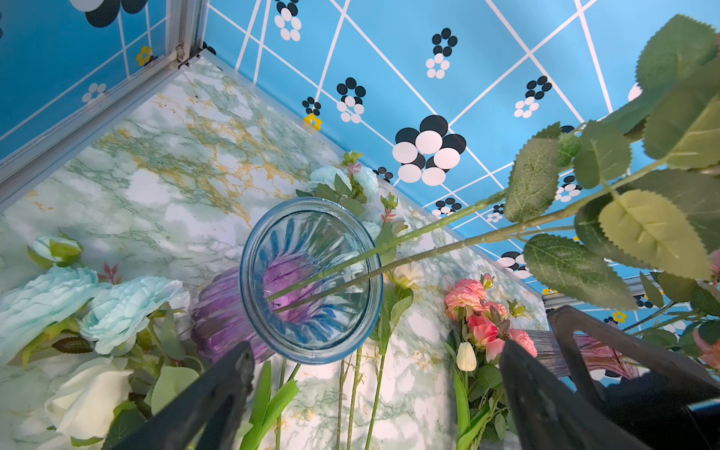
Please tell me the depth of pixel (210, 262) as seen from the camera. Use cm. Maybe 32.1 cm.
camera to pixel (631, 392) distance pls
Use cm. Pixel (631, 392) sits about 15.0 cm away.
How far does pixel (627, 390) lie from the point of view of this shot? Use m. The camera is 0.152 m from pixel (627, 390).
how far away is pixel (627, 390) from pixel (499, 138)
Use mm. Just about 432 mm.
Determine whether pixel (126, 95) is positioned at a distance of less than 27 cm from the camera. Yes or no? no
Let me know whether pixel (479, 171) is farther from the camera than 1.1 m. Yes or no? no
